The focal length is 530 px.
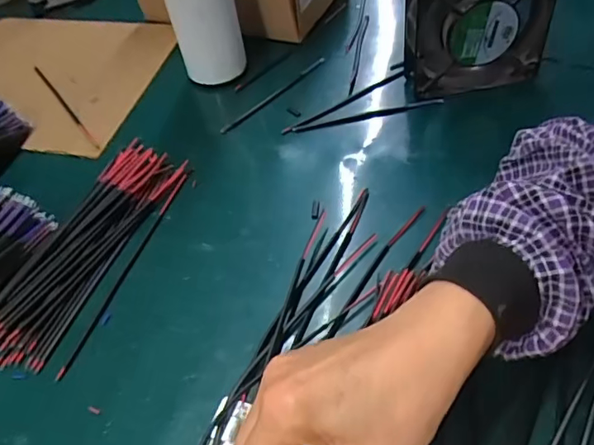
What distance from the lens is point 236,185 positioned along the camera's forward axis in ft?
1.486

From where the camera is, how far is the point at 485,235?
280 millimetres

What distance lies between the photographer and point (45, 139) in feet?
1.697

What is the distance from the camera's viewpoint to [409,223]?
15.67 inches

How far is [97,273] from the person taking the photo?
40.3 cm

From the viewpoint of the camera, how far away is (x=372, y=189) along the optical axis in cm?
42.7

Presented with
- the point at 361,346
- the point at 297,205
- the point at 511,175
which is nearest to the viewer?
the point at 361,346

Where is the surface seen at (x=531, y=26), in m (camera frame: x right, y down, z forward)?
(0.205, -0.171, 0.451)

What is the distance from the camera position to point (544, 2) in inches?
17.07

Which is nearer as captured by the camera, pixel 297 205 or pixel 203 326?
pixel 203 326

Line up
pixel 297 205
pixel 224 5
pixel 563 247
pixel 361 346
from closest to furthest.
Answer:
pixel 361 346 < pixel 563 247 < pixel 297 205 < pixel 224 5

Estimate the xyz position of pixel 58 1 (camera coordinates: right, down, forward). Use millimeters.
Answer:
(-304, -283, 683)

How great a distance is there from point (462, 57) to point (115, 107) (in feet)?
1.115

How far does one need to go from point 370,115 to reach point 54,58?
1.217 ft

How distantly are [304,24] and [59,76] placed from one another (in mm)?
273

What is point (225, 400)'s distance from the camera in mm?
324

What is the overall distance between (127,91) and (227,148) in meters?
0.150

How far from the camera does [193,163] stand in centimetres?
47.4

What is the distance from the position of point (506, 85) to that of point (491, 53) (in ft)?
0.133

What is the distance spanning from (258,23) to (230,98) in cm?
9.9

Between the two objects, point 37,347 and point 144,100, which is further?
point 144,100

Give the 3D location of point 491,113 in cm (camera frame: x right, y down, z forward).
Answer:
(18.3, -10.3, 48.8)
